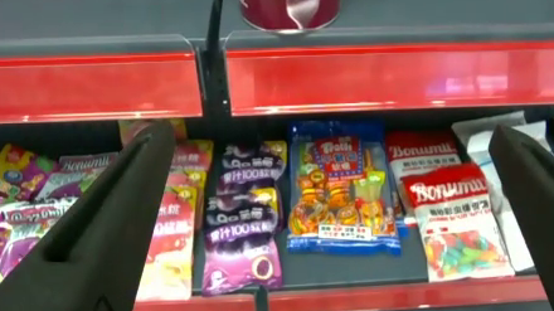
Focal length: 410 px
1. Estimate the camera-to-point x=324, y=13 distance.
24.3 cm
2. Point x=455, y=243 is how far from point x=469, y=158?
15.5 cm
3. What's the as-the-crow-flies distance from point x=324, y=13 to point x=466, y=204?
45.9 cm
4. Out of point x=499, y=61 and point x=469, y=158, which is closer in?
Point x=499, y=61
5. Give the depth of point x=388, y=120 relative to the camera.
71.6 cm
